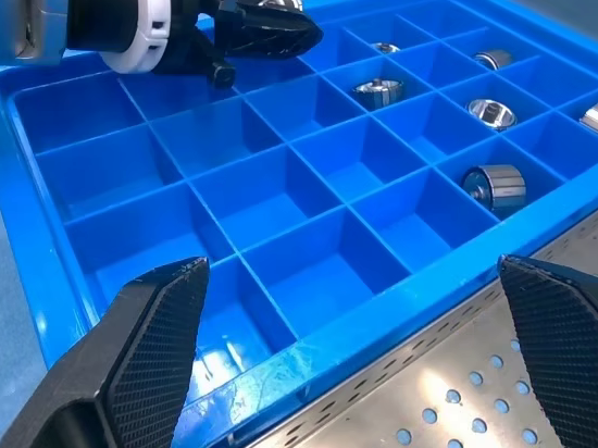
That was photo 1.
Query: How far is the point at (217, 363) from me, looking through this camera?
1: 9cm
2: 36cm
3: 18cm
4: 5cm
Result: 3
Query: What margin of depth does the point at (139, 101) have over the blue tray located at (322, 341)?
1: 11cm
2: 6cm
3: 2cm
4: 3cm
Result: 1
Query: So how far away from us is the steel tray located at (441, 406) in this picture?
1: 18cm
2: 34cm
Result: 1
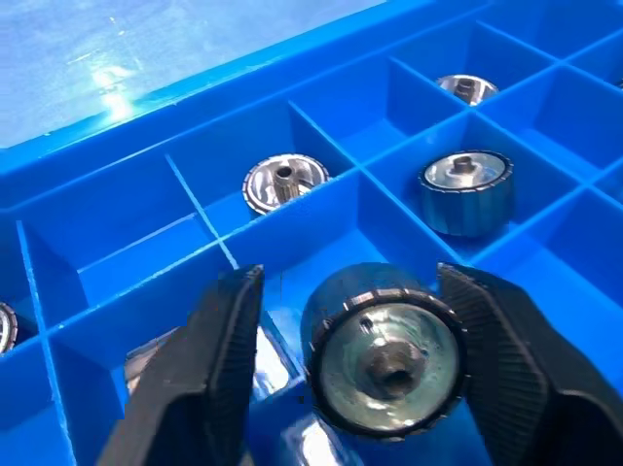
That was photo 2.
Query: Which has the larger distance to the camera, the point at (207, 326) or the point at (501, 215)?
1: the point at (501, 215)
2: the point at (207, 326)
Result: 1
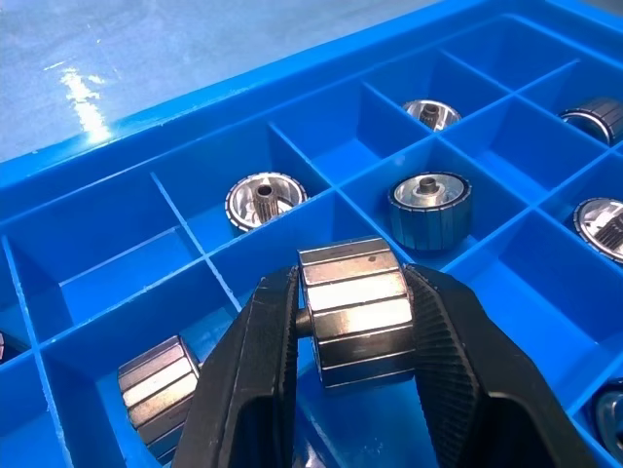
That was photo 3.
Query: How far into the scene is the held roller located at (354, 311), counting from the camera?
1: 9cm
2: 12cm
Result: 1
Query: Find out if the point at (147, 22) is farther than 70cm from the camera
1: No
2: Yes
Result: 1
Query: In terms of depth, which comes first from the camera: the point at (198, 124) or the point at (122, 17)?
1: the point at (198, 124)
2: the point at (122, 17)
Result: 1
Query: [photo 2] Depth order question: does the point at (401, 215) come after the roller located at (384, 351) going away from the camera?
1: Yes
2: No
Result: 1
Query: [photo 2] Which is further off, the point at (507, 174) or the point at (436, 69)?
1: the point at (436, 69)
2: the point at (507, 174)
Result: 1
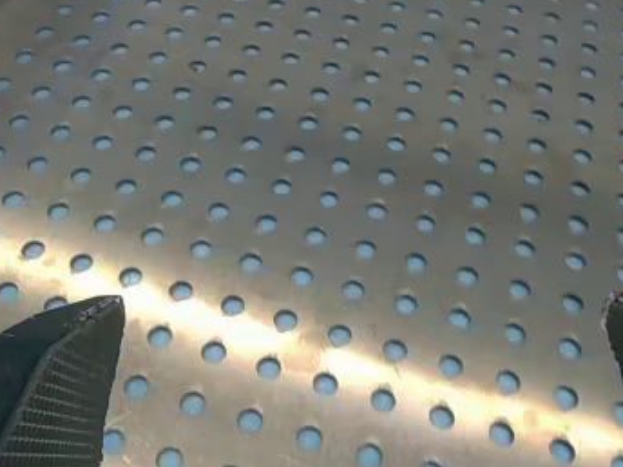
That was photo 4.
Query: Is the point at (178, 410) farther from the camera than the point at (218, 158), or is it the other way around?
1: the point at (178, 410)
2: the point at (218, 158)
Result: 2
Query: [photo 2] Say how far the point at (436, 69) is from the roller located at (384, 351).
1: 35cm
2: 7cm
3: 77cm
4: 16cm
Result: 4
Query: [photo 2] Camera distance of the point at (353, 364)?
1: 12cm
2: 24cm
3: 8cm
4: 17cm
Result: 3
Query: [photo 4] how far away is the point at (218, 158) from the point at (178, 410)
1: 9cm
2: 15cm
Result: 1
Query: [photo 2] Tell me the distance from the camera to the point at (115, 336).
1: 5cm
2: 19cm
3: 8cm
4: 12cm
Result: 4
